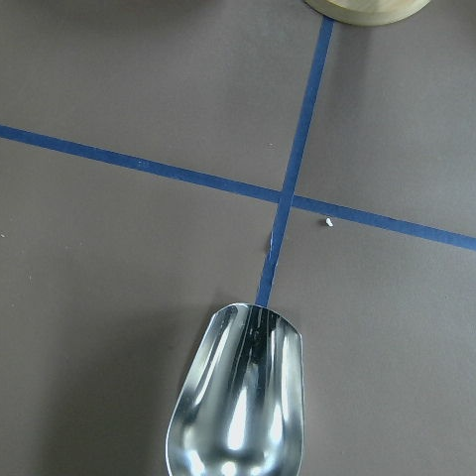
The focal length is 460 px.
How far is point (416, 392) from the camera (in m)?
0.364
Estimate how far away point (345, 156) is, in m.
0.378
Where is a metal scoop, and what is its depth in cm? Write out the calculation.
Position in the image: (236, 425)
Opposite edges: (181, 389), (301, 389)
Size in pixels = 301 − 181 = 120 px
Actual size ≈ 9.1 cm
Distance = focal length × actual size ÷ size in pixels = 460 × 9.1 ÷ 120 = 34.9 cm
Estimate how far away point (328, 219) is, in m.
0.374
